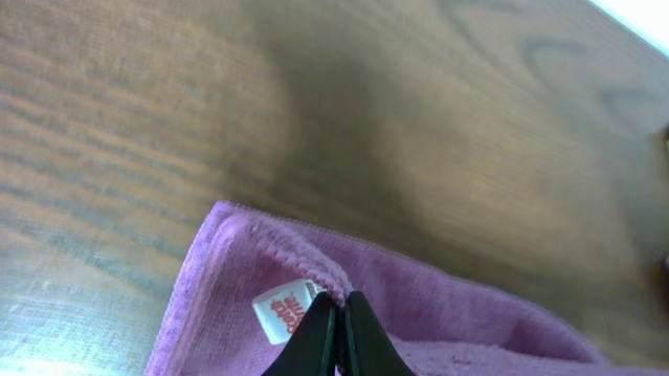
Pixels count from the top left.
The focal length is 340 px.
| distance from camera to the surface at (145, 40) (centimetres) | 17.8 |
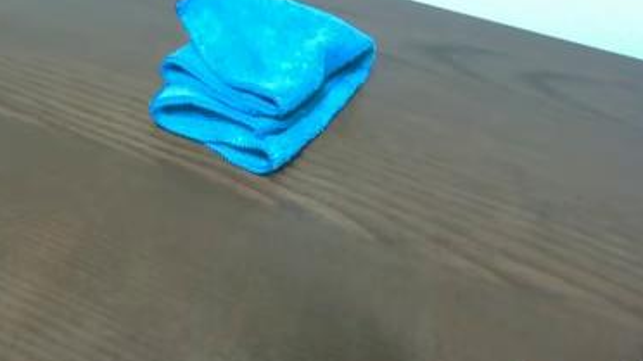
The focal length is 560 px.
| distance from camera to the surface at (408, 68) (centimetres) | 49.1 |
